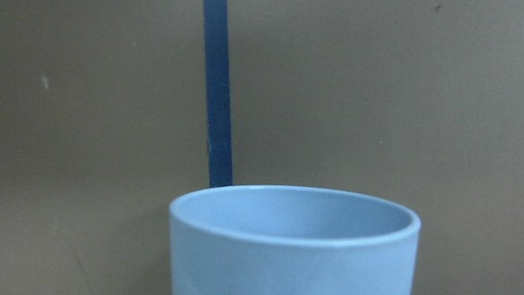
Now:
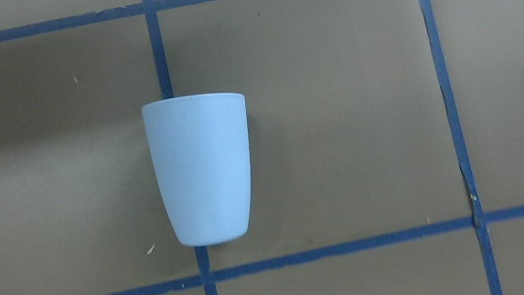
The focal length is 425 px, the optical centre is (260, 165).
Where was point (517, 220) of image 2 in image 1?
out of view
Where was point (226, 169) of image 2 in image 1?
out of view
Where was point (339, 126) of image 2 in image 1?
out of view
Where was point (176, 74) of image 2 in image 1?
[243, 105]
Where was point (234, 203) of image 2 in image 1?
out of view
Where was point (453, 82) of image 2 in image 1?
out of view
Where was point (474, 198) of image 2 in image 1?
out of view
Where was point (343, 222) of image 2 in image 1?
out of view
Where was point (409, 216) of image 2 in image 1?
out of view
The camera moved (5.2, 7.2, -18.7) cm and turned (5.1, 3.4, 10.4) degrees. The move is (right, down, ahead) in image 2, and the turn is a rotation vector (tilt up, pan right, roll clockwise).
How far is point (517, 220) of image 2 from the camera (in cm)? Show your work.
Match in image 1: out of view, so can't triangulate
Depth by eye ~ 36.6 cm
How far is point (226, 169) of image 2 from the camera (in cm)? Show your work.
Match in image 1: out of view, so can't triangulate
Depth by eye ~ 29.9 cm
